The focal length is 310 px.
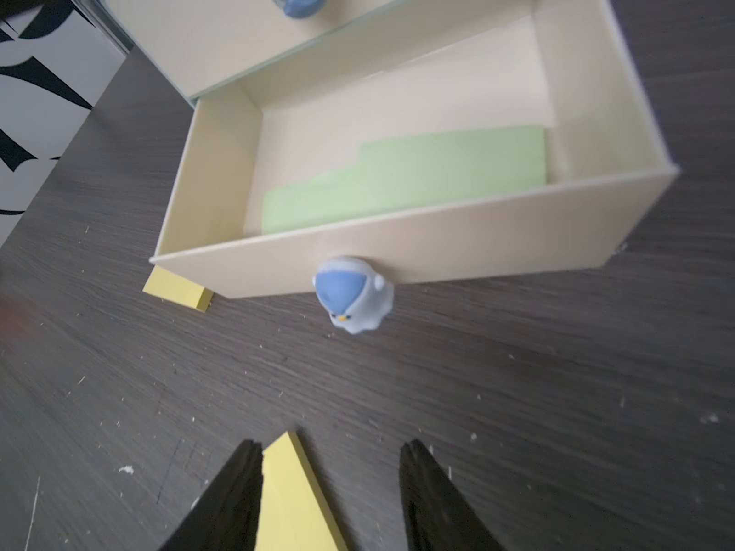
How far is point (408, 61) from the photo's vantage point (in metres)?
0.186

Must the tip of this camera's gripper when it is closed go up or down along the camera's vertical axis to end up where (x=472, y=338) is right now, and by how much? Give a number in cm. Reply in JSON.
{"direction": "up", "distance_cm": 2.0}

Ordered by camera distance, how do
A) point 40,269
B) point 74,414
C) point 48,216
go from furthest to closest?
1. point 48,216
2. point 40,269
3. point 74,414

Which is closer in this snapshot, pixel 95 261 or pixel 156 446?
pixel 156 446

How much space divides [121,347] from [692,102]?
0.437m

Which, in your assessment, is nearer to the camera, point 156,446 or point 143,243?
point 156,446

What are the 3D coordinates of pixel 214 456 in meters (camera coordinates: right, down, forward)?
(-0.102, 0.112, 0.194)

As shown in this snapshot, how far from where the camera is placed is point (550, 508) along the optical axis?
0.452ft

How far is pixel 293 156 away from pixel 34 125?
2.162ft

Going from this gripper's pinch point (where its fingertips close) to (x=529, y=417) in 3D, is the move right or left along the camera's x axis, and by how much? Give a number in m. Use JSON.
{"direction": "right", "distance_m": 0.084}

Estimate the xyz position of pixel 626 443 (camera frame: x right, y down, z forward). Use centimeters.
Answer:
(10.6, 6.5, 13.9)

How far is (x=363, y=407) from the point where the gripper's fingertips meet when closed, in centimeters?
8.6

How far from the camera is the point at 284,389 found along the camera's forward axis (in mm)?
197

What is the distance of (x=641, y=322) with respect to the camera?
154mm

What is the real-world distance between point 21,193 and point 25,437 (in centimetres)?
48.7

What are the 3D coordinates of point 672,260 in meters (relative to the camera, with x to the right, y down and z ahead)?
(0.141, -0.007, 0.159)

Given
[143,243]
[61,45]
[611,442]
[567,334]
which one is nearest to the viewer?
[611,442]

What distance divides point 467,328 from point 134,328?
291mm

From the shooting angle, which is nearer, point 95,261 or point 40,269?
point 95,261

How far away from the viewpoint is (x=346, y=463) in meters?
0.169

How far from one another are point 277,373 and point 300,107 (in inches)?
6.77

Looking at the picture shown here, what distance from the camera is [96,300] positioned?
309mm

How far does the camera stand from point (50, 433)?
0.835 ft

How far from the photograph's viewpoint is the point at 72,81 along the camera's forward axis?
545 millimetres

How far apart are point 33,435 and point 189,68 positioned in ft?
1.146

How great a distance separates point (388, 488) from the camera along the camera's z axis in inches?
6.21

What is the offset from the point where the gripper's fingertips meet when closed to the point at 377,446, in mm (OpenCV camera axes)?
(14, 35, 73)
